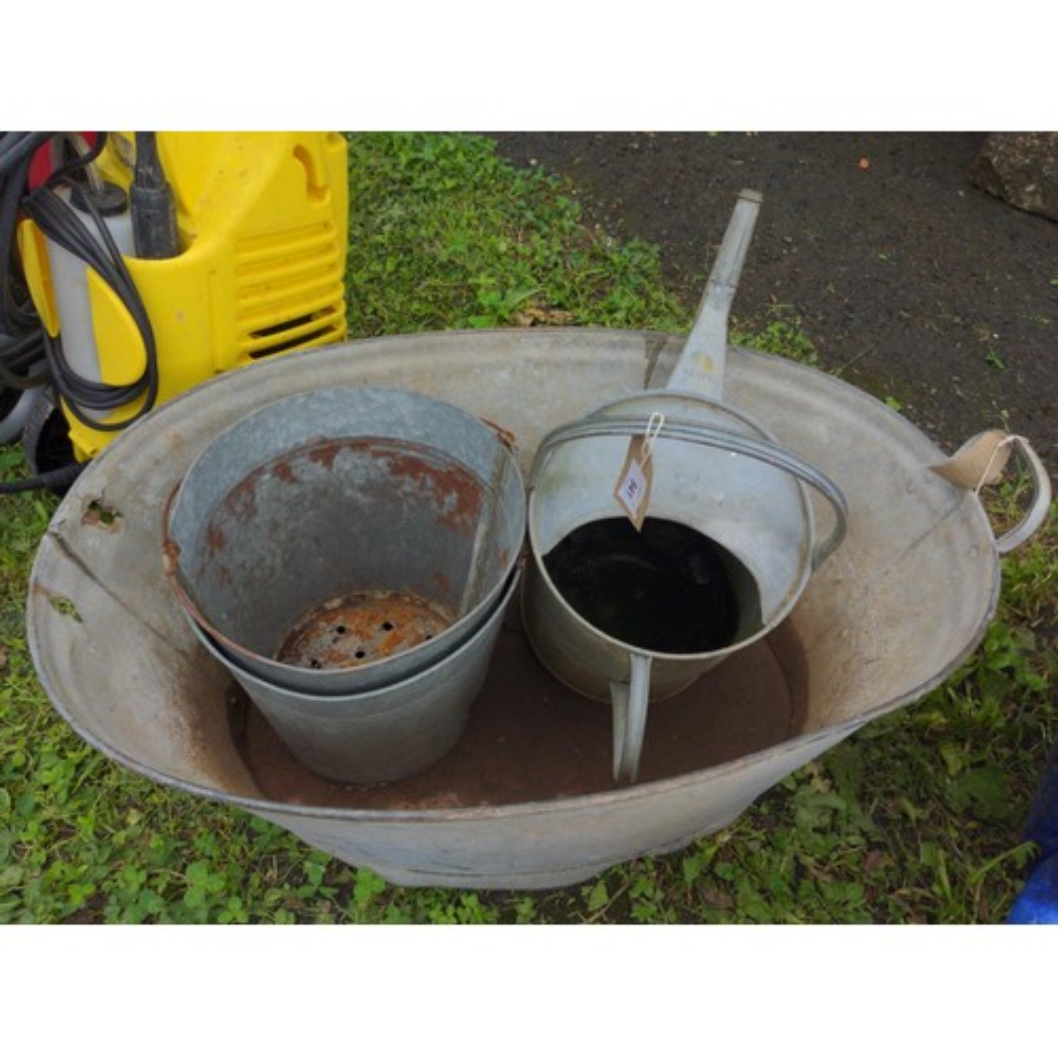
Q1. In the actual world, the watering can at 676,491 is how far from the bucket rim at 377,663 in centimeters? A rough figure will do. Tell me briefly.
A1. Around 35 centimeters, point to point.

Q2. In the actual world, the bucket with holes in base at 343,536 is how far from the paper auction tag at 637,472 in centimeters? A rough figure will do. Tell me briefly.
A2. Around 31 centimeters, point to point.

Q3. In the actual world, the point at 157,447 is how far from the point at 800,644 in centimeters? A rough figure will do. Tell me briefly.
A3. Around 55 centimeters, point to point.

Q4. In the actual world, the point at 936,855 is how far from the point at 367,631 in centimeters? A rough figure will do. Tell me briefly.
A4. Around 53 centimeters, point to point.

Q5. camera to the bucket rim at 377,663 longer than camera to the watering can?
A5. No.

Q6. Camera-to-bucket with holes in base at 343,536 range in centimeters? A rough figure will do. Tell me briefly.
A6. Close to 124 centimeters.

Q7. From this vantage point, how far off is the paper auction tag in centimeters? A rough figure will do. Tell me briefly.
A7. It's 104 centimeters away.

